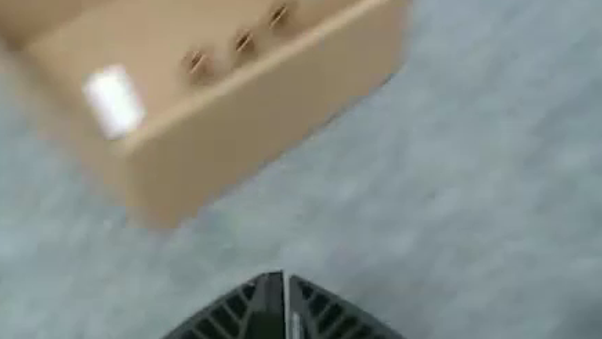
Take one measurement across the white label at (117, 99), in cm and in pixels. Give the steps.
True span ≈ 2.5 cm
Endpoints: (94, 111), (134, 91)
Apparent span = √((134 − 94)² + (111 − 91)²) = 45 px
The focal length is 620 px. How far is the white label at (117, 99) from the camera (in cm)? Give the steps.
Distance = focal length × true span / apparent span = 620 × 2.5 / 45 = 34.4 cm
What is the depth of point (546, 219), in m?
0.321
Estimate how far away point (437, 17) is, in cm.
43.6
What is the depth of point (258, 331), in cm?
11.4
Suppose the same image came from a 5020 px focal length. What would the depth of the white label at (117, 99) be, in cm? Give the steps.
Distance = focal length × true span / apparent span = 5020 × 2.5 / 45 = 278.9 cm
